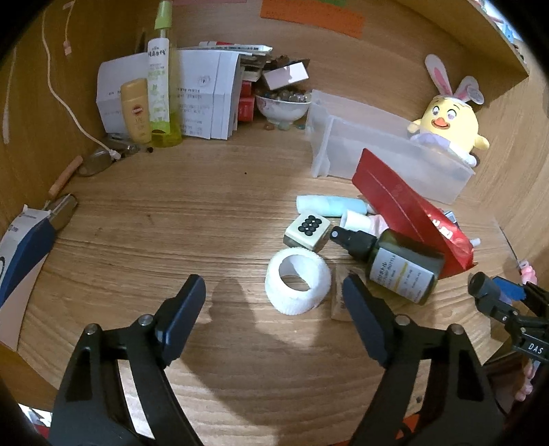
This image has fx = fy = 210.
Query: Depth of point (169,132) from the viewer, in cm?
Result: about 24.9 centimeters
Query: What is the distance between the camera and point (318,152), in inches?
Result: about 8.8 inches
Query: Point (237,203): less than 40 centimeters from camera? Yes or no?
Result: yes
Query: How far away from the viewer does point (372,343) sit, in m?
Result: about 0.068 meters
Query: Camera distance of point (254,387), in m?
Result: about 0.090 meters
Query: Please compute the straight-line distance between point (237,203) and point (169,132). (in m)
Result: about 0.164 meters
